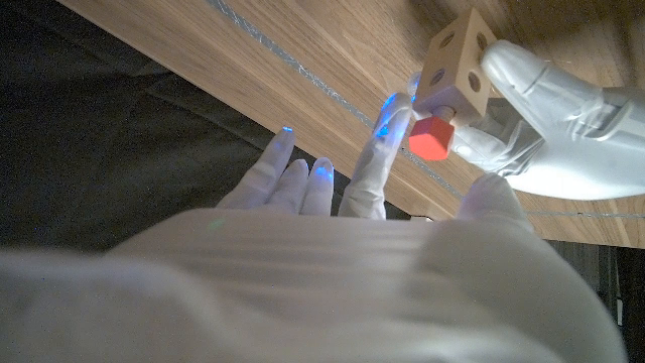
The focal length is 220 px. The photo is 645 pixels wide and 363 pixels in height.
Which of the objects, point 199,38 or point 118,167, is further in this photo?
point 118,167

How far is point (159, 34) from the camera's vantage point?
37.5 centimetres

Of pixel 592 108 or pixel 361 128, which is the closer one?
pixel 592 108

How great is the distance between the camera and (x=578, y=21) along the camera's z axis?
195 millimetres

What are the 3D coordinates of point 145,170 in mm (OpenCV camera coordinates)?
(-359, -33, 445)

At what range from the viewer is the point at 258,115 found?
52.7 centimetres

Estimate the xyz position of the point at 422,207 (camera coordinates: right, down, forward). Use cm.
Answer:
(32.7, 5.7, 75.9)

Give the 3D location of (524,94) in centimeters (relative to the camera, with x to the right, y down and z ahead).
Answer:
(11.3, -5.0, 12.8)

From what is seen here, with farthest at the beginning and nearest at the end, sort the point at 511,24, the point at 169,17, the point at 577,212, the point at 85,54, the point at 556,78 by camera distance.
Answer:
the point at 577,212 → the point at 85,54 → the point at 169,17 → the point at 511,24 → the point at 556,78

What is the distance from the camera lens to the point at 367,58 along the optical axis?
0.963ft

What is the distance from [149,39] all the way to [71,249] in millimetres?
364

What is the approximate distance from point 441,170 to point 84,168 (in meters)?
0.696

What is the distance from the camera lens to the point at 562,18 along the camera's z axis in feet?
0.643

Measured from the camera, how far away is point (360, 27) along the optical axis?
0.849 feet

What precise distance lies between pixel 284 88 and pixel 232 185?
0.832 feet

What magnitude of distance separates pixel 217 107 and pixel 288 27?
30.7 centimetres

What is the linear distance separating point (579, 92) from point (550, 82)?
17 millimetres

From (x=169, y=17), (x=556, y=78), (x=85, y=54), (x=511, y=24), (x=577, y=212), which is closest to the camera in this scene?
(x=556, y=78)

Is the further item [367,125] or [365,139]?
[365,139]

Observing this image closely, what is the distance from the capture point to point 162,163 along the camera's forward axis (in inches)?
18.14

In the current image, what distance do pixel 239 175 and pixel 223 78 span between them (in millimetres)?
202

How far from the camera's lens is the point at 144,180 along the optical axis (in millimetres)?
444

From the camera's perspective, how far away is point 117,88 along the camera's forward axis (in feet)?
1.407
